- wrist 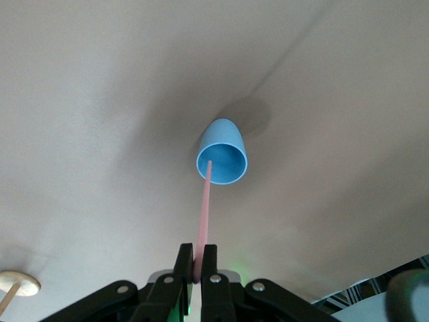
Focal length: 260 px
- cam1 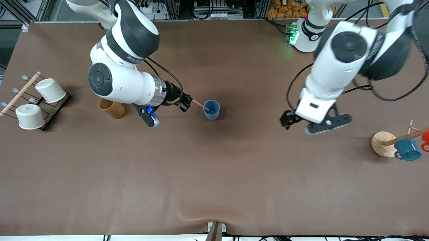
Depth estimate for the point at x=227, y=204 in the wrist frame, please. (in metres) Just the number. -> 0.576
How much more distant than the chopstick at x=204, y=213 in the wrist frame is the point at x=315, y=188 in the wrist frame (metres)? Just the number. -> 0.343
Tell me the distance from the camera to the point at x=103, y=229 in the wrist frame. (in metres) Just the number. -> 0.625
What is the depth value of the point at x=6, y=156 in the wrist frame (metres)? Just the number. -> 0.502
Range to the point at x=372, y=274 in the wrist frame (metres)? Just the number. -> 0.724
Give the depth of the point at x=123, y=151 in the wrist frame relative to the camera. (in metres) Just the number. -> 0.497
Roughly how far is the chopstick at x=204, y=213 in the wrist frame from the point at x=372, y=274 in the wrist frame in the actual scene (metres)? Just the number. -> 0.741
